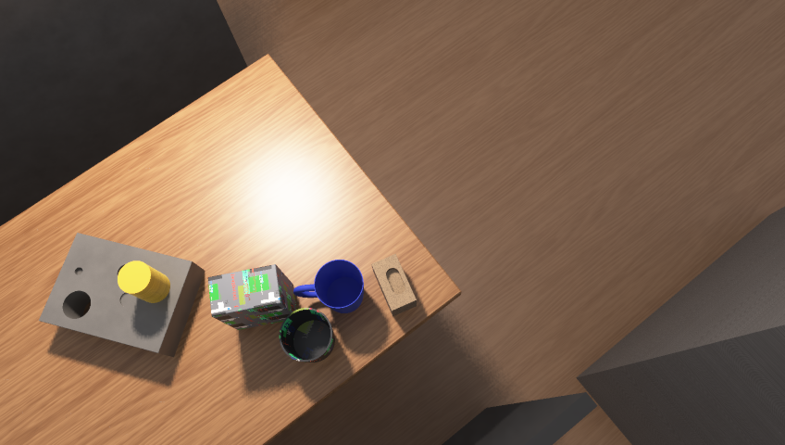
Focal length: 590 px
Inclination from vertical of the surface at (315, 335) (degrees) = 90
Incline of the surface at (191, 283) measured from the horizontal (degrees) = 90
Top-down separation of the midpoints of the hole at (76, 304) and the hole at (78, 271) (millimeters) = 51
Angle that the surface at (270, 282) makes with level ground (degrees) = 0
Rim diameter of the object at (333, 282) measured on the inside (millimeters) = 69
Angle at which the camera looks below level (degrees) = 72
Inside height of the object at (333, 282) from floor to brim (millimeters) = 81
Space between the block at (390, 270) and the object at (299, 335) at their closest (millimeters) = 89
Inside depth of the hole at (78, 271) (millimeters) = 7
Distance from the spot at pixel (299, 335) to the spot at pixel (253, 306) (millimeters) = 131
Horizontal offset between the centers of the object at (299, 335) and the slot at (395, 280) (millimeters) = 150
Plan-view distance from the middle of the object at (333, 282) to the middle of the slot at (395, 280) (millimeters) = 81
